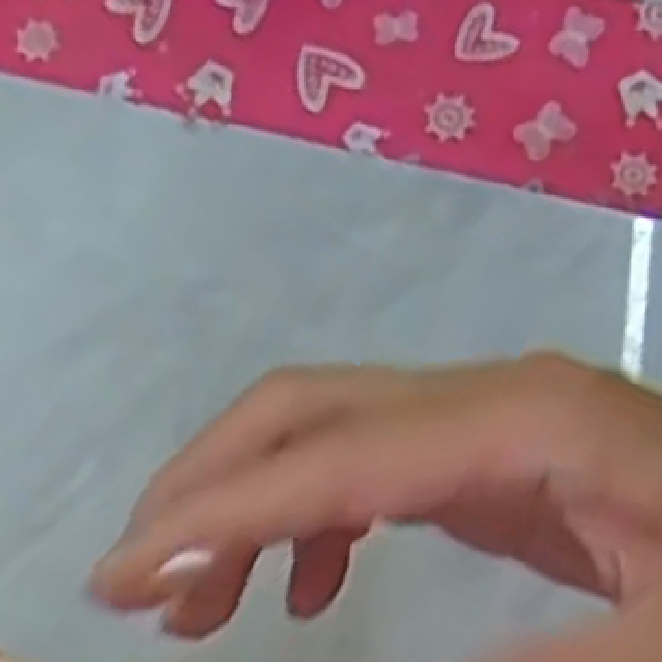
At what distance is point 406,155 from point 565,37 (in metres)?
0.064

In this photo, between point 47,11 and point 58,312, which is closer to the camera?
point 58,312

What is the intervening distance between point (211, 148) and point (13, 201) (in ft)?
0.201

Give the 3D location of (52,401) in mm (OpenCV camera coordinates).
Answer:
(-80, 20, 427)

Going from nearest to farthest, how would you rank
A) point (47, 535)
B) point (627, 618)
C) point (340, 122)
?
point (627, 618) → point (47, 535) → point (340, 122)

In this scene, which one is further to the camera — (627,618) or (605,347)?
(605,347)

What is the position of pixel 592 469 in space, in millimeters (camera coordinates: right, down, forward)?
(49, 26, 275)

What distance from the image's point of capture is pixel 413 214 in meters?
0.437

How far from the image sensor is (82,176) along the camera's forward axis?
17.48 inches

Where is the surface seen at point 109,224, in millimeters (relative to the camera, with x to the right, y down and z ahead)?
(-66, -32, 438)

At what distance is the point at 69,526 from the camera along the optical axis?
1.377 feet

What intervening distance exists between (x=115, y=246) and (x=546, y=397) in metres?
0.191

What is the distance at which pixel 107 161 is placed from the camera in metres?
0.445

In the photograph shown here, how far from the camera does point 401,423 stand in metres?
0.280

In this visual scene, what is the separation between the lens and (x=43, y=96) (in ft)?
1.493

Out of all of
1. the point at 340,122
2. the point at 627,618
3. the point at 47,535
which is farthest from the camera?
the point at 340,122

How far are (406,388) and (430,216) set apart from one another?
0.155 m

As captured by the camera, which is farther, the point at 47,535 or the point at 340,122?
the point at 340,122

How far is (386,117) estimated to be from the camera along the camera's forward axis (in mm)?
459

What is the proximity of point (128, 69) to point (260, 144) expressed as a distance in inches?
2.22

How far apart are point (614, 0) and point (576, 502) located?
0.791 ft

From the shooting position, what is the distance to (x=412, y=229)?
43.7 centimetres

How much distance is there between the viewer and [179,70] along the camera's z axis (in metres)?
0.469
